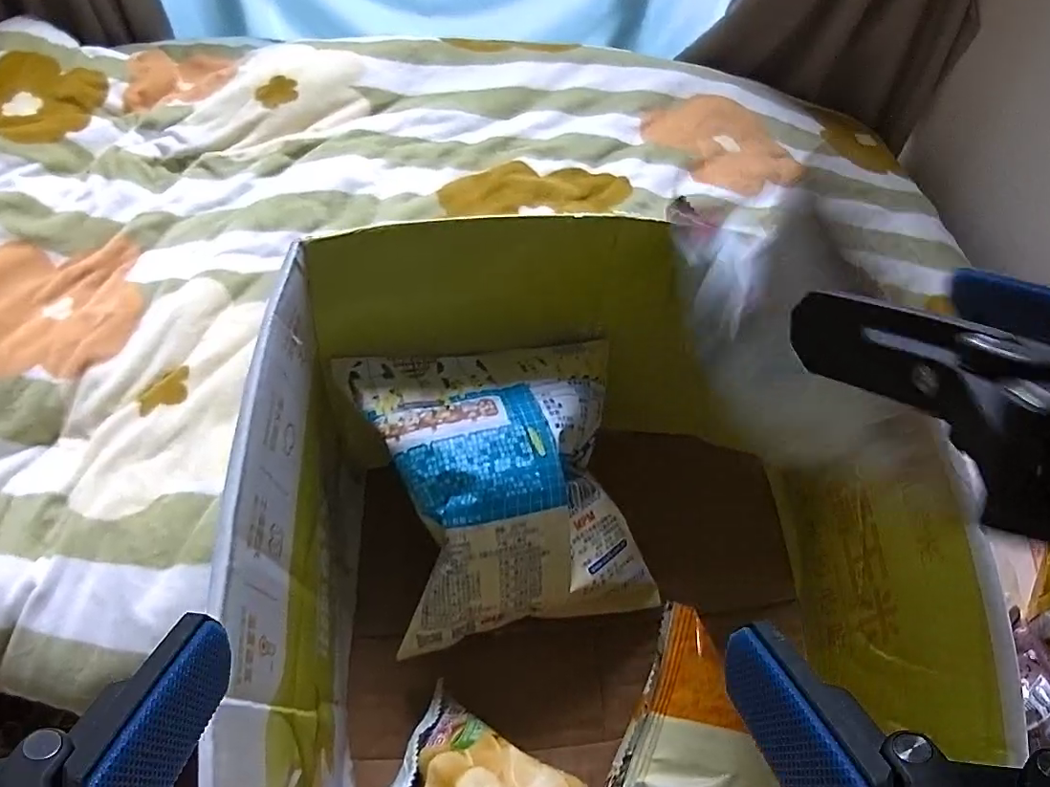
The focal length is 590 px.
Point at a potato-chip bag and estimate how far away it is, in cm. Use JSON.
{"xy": [488, 441], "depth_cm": 20.8}
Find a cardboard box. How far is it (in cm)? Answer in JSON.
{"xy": [886, 592], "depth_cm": 21.4}
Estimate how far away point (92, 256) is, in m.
0.595
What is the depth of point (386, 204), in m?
0.670
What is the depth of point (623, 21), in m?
0.997
